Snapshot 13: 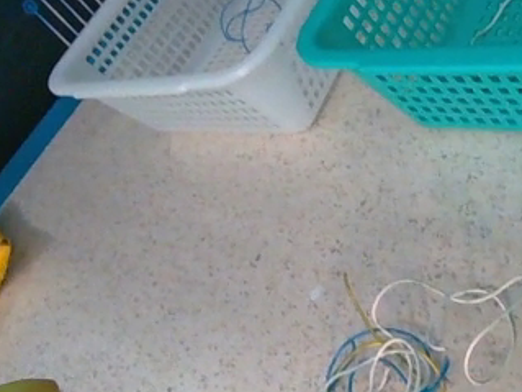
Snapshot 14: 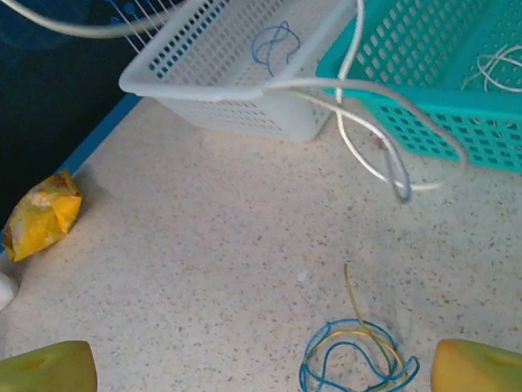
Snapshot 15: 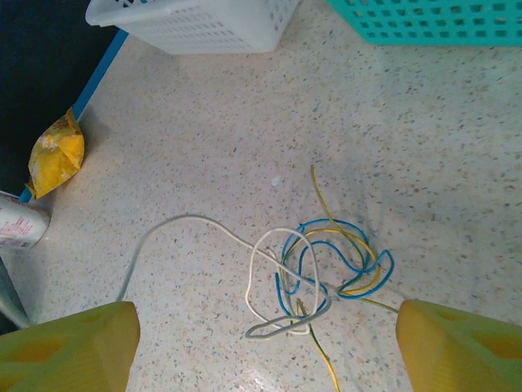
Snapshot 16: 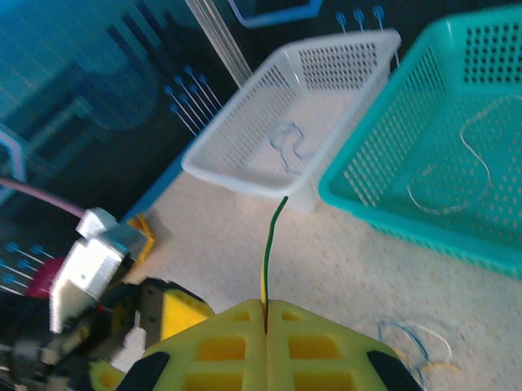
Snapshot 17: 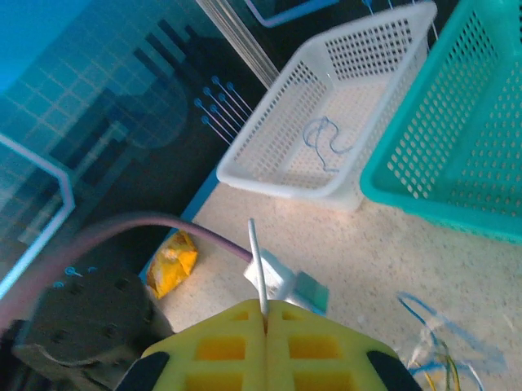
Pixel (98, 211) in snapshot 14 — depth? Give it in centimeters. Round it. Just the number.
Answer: 56
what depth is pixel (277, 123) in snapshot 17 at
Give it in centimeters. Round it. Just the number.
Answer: 60
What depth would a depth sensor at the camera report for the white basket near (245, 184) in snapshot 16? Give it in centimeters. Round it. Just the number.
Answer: 43
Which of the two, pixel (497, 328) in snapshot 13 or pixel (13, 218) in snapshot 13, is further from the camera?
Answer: pixel (13, 218) in snapshot 13
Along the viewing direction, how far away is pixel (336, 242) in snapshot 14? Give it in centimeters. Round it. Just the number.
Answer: 35
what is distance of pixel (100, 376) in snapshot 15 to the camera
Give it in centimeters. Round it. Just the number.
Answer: 8
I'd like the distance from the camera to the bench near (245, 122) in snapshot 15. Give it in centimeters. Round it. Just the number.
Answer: 32
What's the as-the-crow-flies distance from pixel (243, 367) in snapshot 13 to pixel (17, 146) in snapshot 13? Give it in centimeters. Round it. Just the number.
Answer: 53
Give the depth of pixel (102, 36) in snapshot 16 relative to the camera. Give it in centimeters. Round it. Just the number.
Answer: 64
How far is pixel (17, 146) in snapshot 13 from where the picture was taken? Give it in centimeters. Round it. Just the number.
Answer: 82
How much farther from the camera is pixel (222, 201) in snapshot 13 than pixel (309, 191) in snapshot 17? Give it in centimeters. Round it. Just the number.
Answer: 15
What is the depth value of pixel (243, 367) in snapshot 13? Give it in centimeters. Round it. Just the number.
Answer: 41
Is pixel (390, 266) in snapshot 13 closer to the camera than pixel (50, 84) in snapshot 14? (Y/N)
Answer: Y
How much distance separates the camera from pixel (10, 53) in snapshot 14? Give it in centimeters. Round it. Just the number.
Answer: 64
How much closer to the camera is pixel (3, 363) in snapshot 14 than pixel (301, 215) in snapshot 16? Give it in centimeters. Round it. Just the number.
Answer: 41
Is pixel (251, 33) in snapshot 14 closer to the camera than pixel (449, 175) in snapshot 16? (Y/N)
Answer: N
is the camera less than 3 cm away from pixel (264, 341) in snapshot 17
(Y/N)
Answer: N
